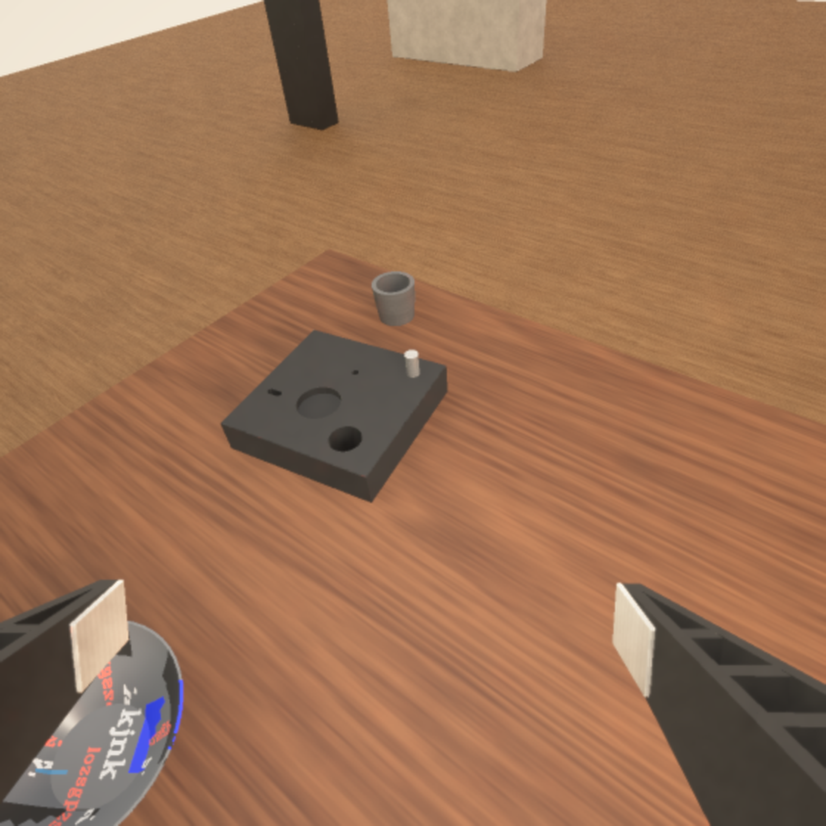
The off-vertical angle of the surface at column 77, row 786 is 90 degrees.
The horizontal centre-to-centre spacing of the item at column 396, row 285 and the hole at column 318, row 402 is 126 millimeters.
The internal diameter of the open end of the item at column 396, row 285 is 26 millimeters.
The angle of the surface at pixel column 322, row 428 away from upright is 89 degrees.
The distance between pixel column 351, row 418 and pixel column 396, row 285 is 148 millimeters.
